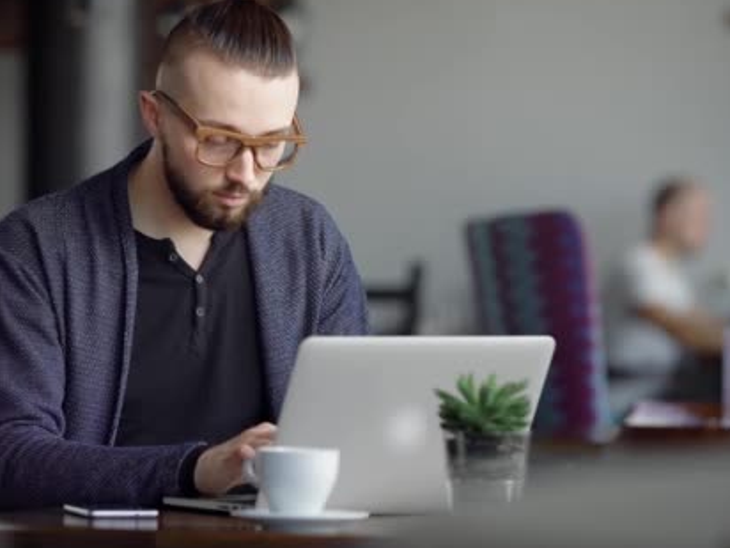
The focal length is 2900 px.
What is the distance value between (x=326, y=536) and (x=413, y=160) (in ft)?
34.9

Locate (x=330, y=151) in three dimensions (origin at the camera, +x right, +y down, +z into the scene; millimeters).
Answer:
(-152, -539, 12786)

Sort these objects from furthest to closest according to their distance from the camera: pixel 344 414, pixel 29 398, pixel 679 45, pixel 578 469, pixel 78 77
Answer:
pixel 679 45
pixel 78 77
pixel 29 398
pixel 344 414
pixel 578 469

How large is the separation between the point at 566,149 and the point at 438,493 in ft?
33.2

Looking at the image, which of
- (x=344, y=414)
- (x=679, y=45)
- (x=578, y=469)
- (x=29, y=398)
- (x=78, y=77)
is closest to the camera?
(x=578, y=469)

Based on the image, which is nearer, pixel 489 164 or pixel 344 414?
pixel 344 414

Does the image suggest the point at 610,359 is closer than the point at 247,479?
No

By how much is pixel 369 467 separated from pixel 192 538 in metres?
0.39

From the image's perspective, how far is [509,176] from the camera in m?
12.6

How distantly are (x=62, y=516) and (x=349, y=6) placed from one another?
10513mm

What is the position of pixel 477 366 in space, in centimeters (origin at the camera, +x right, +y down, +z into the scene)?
(10, 8, 248)

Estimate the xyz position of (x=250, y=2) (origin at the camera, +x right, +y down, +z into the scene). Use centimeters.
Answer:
(-13, -30, 323)

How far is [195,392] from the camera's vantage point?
327cm

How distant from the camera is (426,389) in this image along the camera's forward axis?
2.48m

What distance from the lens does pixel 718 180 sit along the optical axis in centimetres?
1251

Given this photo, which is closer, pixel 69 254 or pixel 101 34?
pixel 69 254

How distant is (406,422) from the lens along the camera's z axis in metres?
2.52

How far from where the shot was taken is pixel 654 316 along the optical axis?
10.9 m

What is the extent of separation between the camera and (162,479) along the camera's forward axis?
2.70 m

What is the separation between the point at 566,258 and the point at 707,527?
519 centimetres

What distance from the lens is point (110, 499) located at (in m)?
2.74

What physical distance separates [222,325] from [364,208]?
948 centimetres

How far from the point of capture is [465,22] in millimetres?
12704
